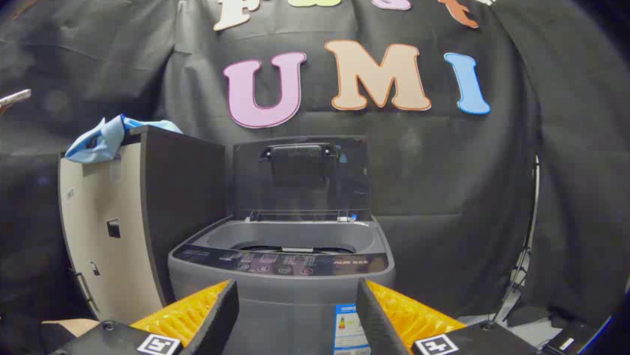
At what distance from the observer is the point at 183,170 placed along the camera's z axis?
417 millimetres

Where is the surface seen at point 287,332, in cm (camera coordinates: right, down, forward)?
(-3.7, 24.9, 27.8)

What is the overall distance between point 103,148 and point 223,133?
50.2cm

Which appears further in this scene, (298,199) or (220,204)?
(298,199)

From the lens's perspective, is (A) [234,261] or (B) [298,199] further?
(B) [298,199]

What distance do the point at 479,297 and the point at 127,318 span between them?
44.91 inches

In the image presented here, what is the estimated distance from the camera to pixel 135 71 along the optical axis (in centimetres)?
59.5

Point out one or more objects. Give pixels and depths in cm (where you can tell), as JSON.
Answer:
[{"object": "cabinet", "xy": [110, 241], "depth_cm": 30.1}, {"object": "phone", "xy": [2, 102]}, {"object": "clothes", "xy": [110, 137], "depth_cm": 26.9}]

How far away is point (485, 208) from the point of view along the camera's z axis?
69.2cm

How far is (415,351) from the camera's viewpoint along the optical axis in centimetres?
6.0

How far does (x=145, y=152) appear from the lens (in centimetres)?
30.2

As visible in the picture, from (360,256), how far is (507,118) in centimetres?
85.3

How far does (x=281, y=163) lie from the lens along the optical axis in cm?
73.6

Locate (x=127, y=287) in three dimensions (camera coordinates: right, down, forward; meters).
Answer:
(-0.343, 0.225, 0.304)

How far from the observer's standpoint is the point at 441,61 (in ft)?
2.326

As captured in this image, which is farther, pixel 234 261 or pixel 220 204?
pixel 220 204

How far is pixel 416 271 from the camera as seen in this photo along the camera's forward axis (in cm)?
70.6

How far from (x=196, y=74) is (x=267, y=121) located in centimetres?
37.6
